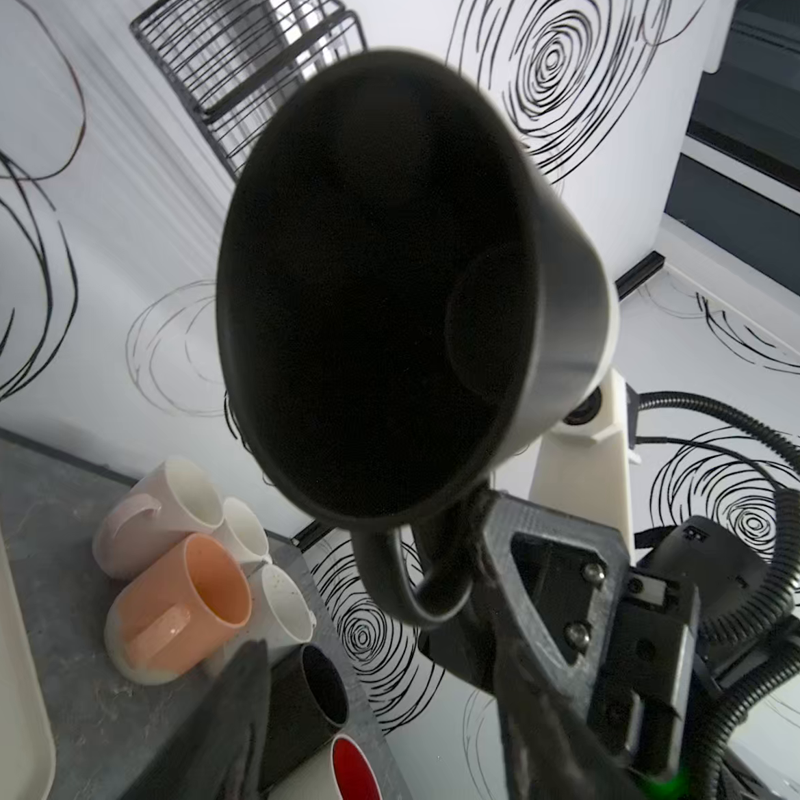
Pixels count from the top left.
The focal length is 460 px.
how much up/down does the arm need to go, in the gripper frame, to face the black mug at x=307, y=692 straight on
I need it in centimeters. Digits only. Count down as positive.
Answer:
33.2
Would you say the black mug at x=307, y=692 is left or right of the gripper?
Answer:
left
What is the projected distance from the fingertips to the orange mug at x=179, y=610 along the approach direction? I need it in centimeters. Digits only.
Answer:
19.2
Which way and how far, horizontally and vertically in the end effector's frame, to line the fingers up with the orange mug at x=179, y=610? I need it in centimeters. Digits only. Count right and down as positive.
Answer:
(-15.6, 21.4)
